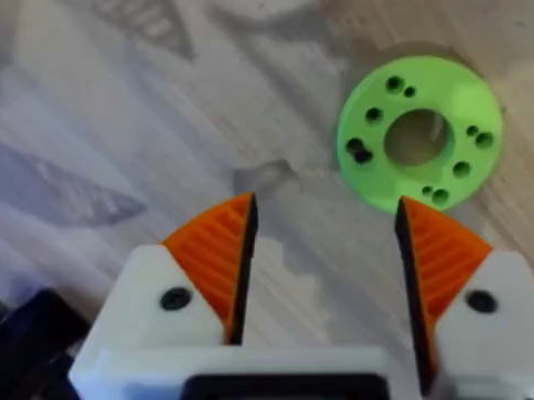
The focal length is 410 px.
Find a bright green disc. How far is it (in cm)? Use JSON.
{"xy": [424, 82], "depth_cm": 21.1}
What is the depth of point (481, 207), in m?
0.26
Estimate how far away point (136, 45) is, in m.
0.23
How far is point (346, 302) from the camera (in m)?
0.29
